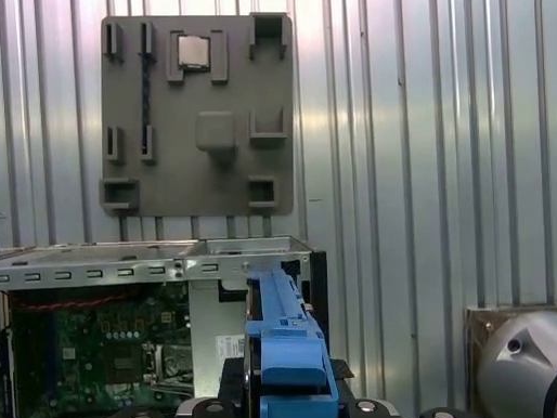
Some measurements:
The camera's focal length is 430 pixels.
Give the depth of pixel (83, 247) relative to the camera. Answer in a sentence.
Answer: I'd say 42.1 cm.
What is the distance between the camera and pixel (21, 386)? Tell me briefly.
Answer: Depth: 37.9 cm.
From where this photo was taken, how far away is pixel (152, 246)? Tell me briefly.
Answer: Around 40.2 cm.
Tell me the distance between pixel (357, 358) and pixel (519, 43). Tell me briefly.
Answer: About 40.0 cm apart.
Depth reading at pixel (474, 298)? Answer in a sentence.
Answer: That's 49.5 cm.
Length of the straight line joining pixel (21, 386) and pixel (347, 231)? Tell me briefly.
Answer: Approximately 35.9 cm.
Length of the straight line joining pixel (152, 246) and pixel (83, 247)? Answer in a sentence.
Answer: The distance is about 7.8 cm.
